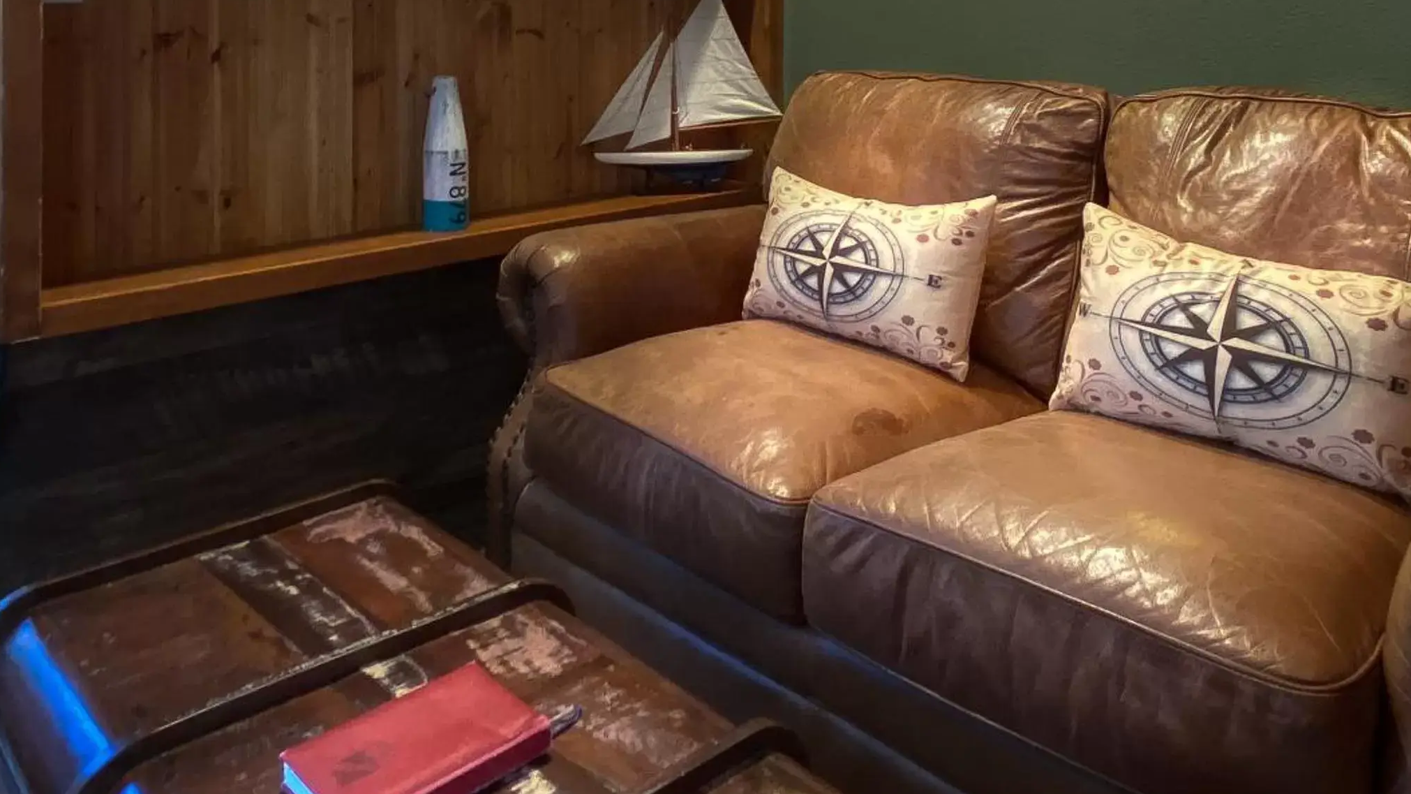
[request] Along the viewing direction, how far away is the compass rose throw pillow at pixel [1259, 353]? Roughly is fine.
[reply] 164cm.
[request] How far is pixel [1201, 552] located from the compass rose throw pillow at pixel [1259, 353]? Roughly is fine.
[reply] 30cm.
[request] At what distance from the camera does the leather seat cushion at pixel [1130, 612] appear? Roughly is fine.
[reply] 138cm.
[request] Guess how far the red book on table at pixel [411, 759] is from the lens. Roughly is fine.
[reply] 120cm.
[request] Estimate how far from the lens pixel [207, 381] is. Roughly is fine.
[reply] 214cm.
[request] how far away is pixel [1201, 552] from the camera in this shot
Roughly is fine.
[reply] 141cm.
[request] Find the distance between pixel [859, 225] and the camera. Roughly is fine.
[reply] 206cm.
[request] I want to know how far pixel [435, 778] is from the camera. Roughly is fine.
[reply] 118cm.
